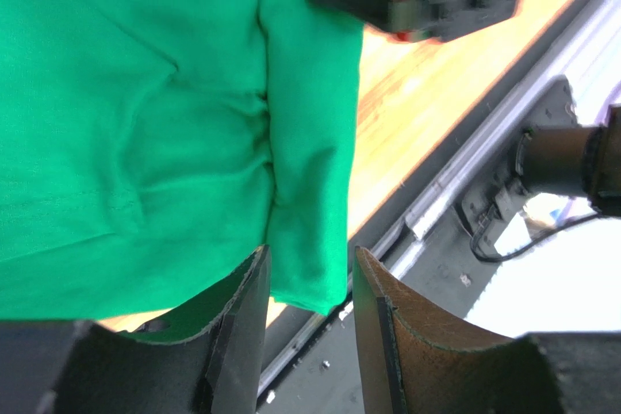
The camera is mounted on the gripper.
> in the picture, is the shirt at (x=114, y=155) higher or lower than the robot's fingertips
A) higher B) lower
A)
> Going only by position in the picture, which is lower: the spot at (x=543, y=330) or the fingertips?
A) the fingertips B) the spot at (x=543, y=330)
B)
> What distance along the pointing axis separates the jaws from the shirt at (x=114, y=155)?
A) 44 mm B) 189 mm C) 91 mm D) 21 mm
A)
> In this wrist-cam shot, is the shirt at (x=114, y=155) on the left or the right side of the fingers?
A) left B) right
A)
